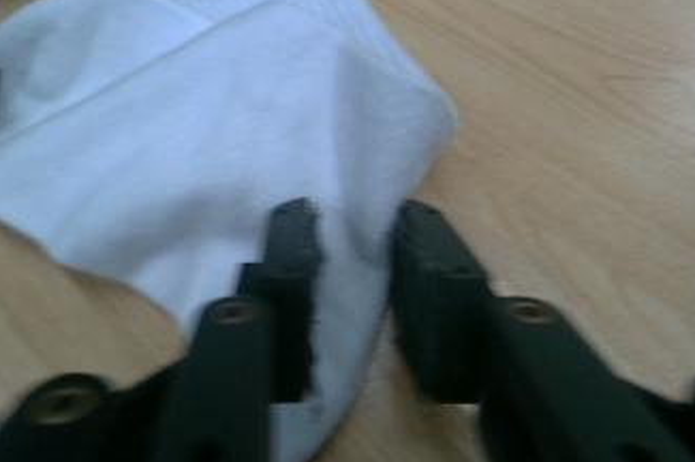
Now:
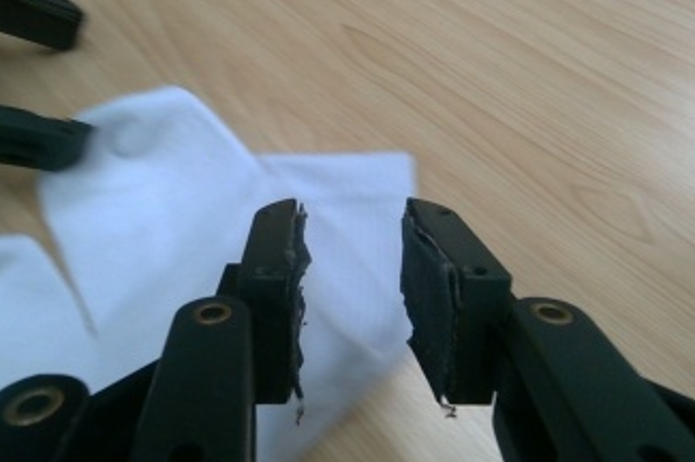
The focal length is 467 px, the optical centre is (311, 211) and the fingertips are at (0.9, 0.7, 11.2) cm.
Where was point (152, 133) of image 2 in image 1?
[78, 44]
